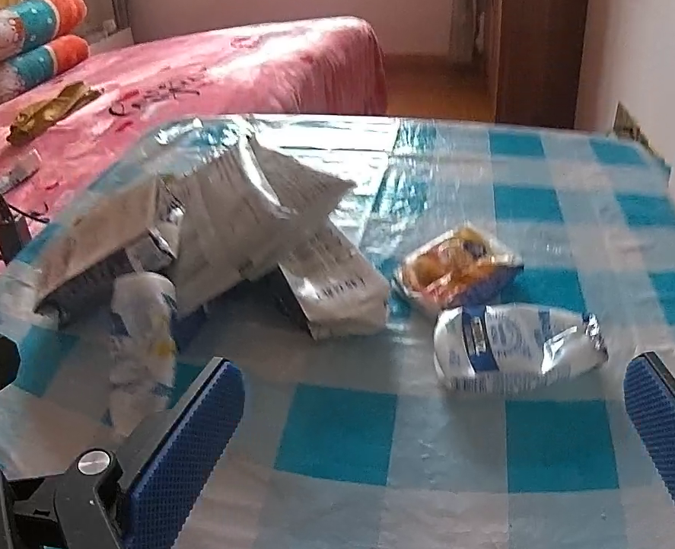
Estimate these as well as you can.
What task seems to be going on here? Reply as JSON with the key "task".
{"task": "picking up or sorting packets and wrappers on a table with a gripper"}
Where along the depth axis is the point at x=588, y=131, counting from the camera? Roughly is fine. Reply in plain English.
The depth is 134 cm.
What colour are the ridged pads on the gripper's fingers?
Dark blue
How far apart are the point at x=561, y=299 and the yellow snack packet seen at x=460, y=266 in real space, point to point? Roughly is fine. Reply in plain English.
Estimated: 7 cm.
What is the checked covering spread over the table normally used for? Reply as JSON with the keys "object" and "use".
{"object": "tablecloth", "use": "covering a table to protect it and keep it clean"}
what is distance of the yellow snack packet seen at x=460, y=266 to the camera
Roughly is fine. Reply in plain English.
Roughly 30 cm from the viewpoint.
